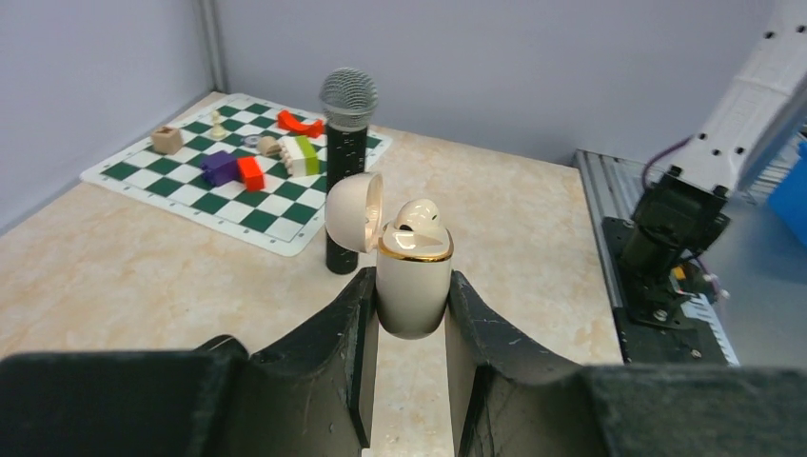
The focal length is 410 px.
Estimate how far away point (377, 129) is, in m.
0.757
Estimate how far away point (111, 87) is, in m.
0.589
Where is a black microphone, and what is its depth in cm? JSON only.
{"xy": [348, 95], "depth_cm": 34.3}
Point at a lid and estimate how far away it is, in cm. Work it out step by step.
Pixel: (354, 200)
Edges: (351, 249), (355, 174)
Size in pixels = √((355 - 351)² + (249 - 174)²) = 75 px
True size ≈ 2.2 cm
Distance from the camera = focal length · true size / size in pixels = 410 · 2.2 / 75 = 12.0 cm
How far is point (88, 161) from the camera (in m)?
0.570
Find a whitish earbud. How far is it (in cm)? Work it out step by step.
Pixel: (419, 214)
Edges: (395, 219), (438, 211)
Size in pixels = √((438 - 395)² + (219 - 211)²) = 44 px
True size ≈ 1.3 cm
Distance from the camera = focal length · true size / size in pixels = 410 · 1.3 / 44 = 12.1 cm
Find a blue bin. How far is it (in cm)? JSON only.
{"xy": [788, 197], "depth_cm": 68.3}
